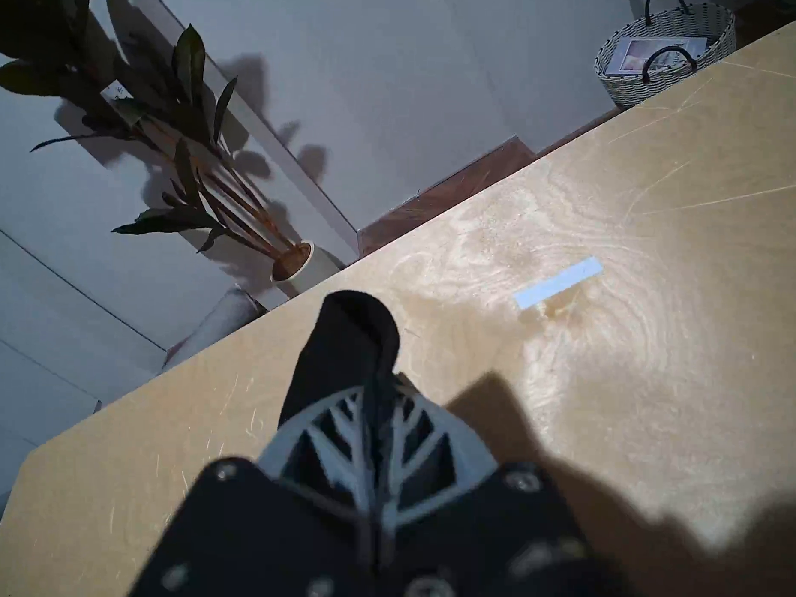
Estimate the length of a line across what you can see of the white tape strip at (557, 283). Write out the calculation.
Actual span ≈ 4.5 cm
Edges: (516, 303), (601, 263)
Span in pixels = √((601 - 516)² + (303 - 263)²) = 94 px
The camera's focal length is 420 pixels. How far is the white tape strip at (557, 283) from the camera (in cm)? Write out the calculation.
Depth = focal length · actual span / span in pixels = 420 · 4.5 / 94 = 20.1 cm
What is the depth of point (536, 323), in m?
0.20
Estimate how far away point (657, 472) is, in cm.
12.9
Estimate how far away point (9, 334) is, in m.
1.82
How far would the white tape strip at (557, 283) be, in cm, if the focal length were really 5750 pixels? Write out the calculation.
Depth = focal length · actual span / span in pixels = 5750 · 4.5 / 94 = 275.3 cm
